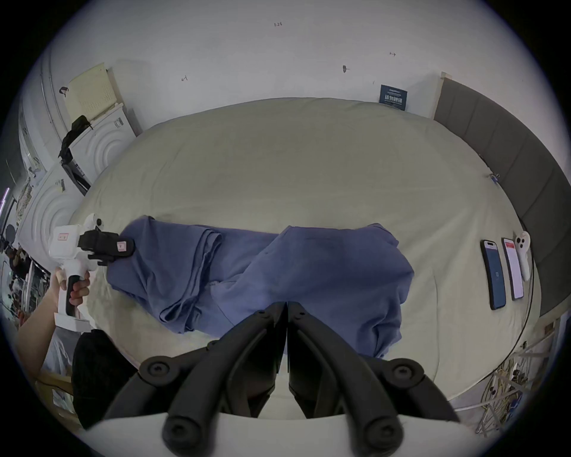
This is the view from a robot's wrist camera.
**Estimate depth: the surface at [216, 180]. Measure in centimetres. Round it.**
33 centimetres, roughly.

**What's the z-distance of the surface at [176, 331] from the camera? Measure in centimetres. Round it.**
Depth: 16 centimetres.

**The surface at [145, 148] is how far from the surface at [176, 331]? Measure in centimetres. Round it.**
roughly 89 centimetres

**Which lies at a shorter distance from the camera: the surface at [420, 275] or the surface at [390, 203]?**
The surface at [420, 275] is nearer the lens.

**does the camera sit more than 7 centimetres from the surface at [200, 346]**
Yes

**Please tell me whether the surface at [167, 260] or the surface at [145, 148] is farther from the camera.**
Farther: the surface at [145, 148]

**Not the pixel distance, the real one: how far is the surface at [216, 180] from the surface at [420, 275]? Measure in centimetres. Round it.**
Just about 41 centimetres.

